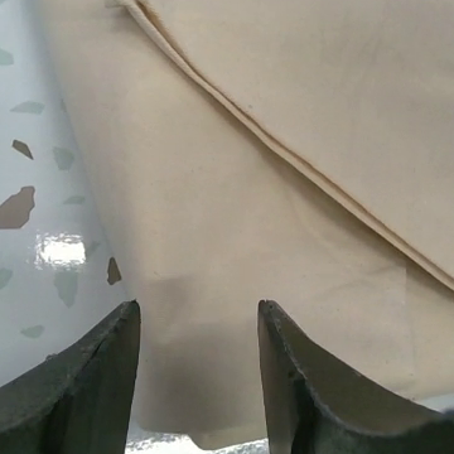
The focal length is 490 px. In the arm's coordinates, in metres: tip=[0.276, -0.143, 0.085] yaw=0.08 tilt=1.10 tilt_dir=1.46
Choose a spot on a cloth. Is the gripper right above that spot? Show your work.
Cloth: pixel (315, 115)
Going straight down, the gripper lands at: (177, 312)
Error right in the picture ≈ 0.057 m
Error up in the picture ≈ 0.083 m
Picture right, in the arm's axes = (cos(yaw), sin(yaw)) = (cos(0.08), sin(0.08)) = (0.997, 0.080)
Picture up, in the arm's axes = (-sin(yaw), cos(yaw)) = (-0.080, 0.997)
Move = error right × picture right + error up × picture up = 0.057 × (0.997, 0.080) + 0.083 × (-0.080, 0.997) = (0.050, 0.087) m
Target = tip + move = (0.276, -0.143) + (0.050, 0.087) = (0.326, -0.056) m
Distance to move = √(0.050² + 0.087²) = 0.100 m
Lined up (within 0.02 m)? 0.100 ≥ 0.02, so no
